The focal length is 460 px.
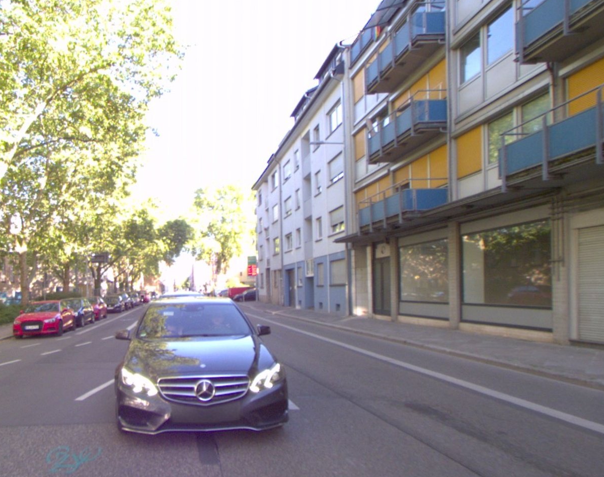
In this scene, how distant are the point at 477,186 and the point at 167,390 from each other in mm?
13215

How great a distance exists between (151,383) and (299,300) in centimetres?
3003

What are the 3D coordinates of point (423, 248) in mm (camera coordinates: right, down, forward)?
(4137, 497, 19233)

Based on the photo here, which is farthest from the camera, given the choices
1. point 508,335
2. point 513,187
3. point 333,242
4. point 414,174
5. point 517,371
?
point 333,242

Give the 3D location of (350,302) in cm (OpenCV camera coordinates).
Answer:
(208, 329, 2430)

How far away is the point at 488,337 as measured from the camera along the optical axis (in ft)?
47.9

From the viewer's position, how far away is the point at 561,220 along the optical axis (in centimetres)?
1244

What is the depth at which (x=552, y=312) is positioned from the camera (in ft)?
41.4

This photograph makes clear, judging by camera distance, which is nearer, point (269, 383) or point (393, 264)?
point (269, 383)

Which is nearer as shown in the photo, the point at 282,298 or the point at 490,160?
the point at 490,160

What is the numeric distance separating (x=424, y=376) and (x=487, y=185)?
7355 millimetres

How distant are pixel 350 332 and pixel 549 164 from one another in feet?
30.0

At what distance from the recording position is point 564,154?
34.4 ft

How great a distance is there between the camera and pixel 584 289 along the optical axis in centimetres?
1187

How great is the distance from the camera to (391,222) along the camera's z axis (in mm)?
17312

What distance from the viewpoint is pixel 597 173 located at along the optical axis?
10.3m

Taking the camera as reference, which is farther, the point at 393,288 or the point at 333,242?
the point at 333,242

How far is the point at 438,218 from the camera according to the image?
1561cm

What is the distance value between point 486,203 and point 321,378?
6.86 m

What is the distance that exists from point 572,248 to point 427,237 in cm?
608

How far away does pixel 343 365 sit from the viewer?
10.4m

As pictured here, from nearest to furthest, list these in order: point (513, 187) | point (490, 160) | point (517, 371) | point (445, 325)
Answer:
1. point (517, 371)
2. point (513, 187)
3. point (490, 160)
4. point (445, 325)

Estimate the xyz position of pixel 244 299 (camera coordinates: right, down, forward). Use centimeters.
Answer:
(-691, 697, 5206)
